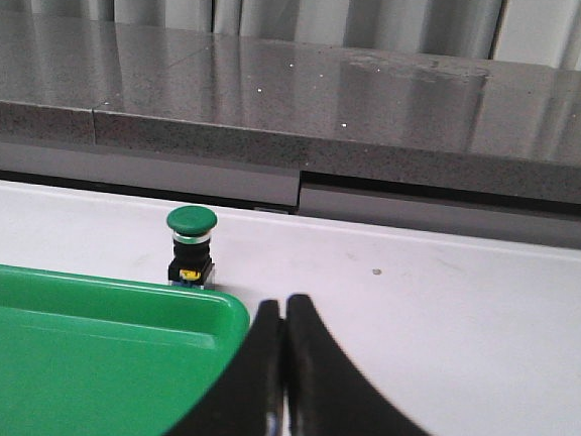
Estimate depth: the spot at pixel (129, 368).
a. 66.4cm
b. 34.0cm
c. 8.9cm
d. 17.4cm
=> b.
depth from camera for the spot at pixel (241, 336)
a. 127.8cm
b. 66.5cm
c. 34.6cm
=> c.
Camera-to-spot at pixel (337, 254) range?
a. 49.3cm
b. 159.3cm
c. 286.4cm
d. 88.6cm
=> a.
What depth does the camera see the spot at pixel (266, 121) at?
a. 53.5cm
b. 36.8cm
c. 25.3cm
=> a.
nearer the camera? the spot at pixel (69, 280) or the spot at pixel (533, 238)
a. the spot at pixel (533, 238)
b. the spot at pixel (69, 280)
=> b.
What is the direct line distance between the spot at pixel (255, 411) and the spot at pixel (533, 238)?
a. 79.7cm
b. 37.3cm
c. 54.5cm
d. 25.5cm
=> c.
